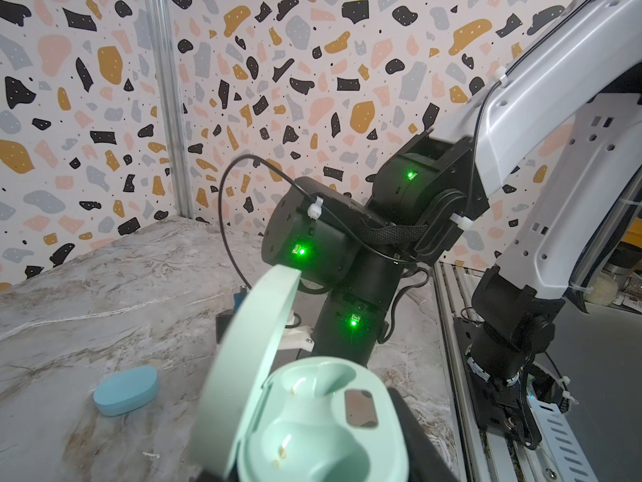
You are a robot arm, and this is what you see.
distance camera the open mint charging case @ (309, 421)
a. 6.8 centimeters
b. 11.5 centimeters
a
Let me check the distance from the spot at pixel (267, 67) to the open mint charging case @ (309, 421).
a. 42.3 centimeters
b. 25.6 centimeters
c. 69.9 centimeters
c
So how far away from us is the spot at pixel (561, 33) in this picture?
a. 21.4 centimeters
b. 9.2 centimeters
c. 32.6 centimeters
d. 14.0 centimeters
a
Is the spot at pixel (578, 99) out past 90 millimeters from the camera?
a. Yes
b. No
a
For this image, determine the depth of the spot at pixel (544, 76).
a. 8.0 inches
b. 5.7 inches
a
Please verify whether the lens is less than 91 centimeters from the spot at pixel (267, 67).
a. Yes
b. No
a
